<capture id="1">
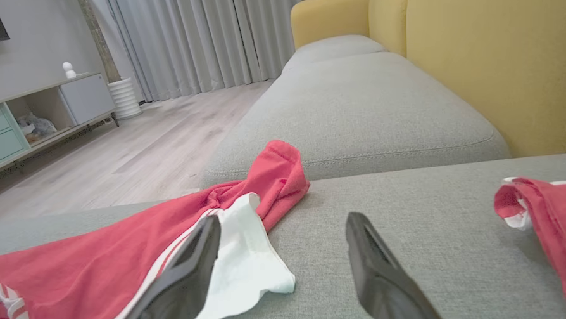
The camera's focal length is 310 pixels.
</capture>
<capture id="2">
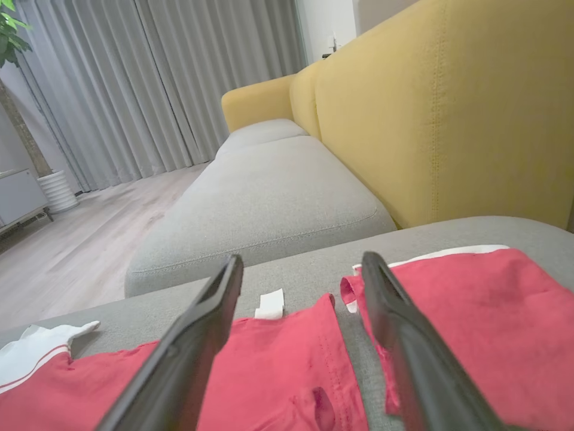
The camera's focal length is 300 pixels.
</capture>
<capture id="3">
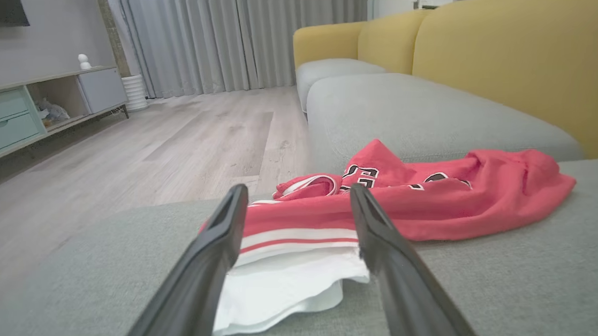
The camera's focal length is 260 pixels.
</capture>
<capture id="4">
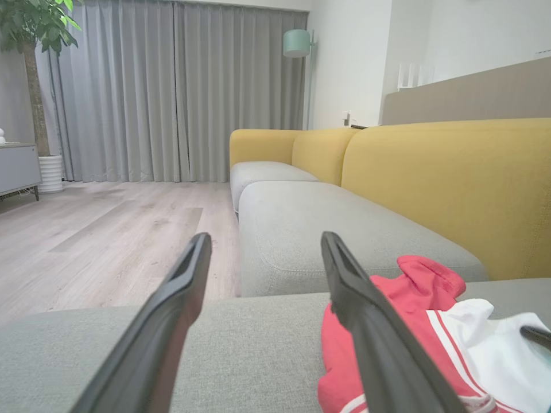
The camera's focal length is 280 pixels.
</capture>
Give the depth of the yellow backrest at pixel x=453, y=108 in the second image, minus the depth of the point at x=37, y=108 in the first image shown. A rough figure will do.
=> -2.0 m
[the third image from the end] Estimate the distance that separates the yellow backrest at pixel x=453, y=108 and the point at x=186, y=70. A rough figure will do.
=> 3.4 m
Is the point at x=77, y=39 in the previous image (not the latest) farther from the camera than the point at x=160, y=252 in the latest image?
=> Yes
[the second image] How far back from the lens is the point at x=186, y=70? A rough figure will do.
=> 3.3 m
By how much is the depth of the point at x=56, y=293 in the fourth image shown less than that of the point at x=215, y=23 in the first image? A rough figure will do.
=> 2.5 m
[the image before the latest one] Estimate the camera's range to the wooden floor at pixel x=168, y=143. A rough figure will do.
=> 1.8 m
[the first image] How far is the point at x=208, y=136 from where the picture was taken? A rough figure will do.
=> 2.0 m
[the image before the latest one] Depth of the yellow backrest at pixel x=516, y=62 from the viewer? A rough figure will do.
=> 0.8 m
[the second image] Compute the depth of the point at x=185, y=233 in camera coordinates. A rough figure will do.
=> 0.6 m
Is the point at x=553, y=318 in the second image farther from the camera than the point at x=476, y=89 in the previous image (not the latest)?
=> No
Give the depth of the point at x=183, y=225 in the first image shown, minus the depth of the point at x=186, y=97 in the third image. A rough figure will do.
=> -3.0 m
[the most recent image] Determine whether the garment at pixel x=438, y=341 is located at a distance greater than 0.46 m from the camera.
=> No
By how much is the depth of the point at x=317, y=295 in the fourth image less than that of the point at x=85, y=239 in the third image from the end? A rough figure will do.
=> 1.5 m
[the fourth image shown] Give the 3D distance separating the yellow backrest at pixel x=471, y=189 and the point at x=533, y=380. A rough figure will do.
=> 0.7 m
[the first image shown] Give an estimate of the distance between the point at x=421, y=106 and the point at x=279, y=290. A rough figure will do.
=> 0.5 m
